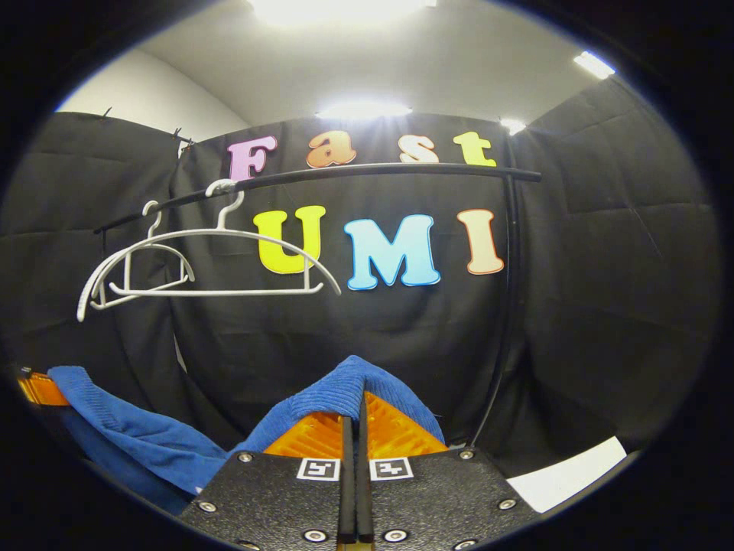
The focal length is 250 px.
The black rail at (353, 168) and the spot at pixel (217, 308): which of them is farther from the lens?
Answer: The spot at pixel (217, 308)
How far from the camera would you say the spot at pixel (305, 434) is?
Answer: About 0.084 metres
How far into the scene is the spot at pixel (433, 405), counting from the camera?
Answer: About 0.965 metres
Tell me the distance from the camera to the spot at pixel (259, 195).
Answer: About 1.036 metres
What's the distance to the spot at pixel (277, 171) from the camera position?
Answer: About 1.035 metres
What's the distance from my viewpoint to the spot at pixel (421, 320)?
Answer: About 0.939 metres
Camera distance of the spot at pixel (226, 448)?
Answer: About 0.838 metres
